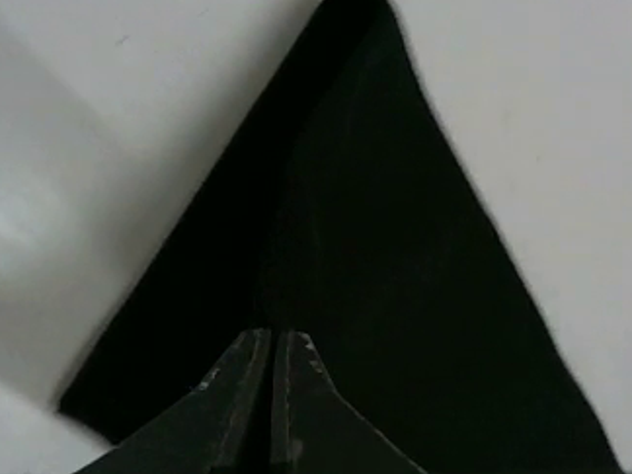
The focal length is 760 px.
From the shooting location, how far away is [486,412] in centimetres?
34.9

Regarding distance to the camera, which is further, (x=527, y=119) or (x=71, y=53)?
(x=527, y=119)

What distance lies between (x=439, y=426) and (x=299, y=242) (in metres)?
0.122

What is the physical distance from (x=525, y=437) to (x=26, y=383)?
0.916 feet

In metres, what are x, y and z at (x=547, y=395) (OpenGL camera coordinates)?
(0.122, -0.083, -0.400)

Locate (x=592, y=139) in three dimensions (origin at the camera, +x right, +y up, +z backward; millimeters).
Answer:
(157, 55, -438)

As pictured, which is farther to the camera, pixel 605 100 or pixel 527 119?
pixel 605 100

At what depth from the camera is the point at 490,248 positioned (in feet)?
1.125

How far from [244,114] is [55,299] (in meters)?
0.079

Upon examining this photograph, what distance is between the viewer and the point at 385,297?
10.98 inches

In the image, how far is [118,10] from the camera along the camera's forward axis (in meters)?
0.187

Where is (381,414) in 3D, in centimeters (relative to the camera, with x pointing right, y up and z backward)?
(2.4, -6.6, -28.2)

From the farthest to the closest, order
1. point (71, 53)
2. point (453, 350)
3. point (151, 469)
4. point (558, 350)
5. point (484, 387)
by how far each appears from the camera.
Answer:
1. point (558, 350)
2. point (484, 387)
3. point (453, 350)
4. point (71, 53)
5. point (151, 469)

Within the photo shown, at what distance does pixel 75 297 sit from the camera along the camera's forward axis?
18.3 cm

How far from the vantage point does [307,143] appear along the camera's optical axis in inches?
9.44

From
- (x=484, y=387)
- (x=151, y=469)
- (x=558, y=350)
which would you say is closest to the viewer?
(x=151, y=469)

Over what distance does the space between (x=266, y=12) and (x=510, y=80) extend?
0.163m

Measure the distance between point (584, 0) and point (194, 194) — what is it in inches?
11.51

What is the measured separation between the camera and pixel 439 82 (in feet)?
1.001

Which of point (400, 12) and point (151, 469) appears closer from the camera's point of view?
point (151, 469)

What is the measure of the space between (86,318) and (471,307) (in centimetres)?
19.2

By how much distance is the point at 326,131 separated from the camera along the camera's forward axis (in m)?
0.247

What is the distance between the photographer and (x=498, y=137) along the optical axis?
1.142 feet
